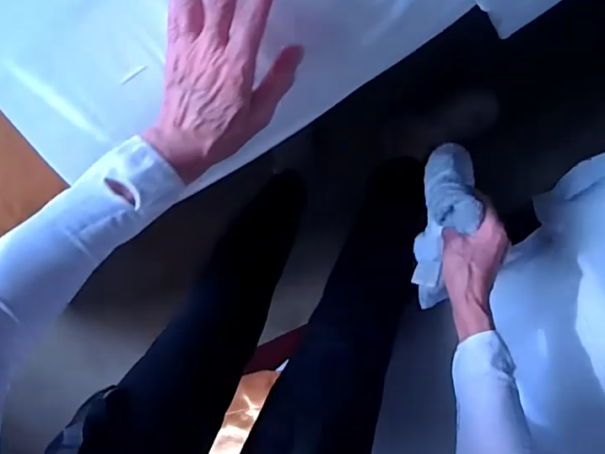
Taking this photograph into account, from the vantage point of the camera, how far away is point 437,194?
0.535 meters

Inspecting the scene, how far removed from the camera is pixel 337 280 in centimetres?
73.9

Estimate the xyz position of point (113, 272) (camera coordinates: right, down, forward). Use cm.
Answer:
(-42.8, 11.6, 114.2)

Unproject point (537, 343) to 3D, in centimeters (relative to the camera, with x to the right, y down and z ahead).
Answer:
(32.6, 17.4, 66.4)

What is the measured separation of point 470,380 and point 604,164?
440mm

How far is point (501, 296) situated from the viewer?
0.736 meters

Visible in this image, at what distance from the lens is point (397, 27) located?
1.331ft

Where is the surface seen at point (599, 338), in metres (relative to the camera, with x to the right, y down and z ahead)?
(0.391, 0.165, 0.601)

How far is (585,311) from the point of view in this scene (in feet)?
2.076

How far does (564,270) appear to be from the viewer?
67.9 cm

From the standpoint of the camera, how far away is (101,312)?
3.908 ft

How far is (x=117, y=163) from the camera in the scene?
13.34 inches

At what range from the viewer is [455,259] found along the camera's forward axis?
1.685 ft
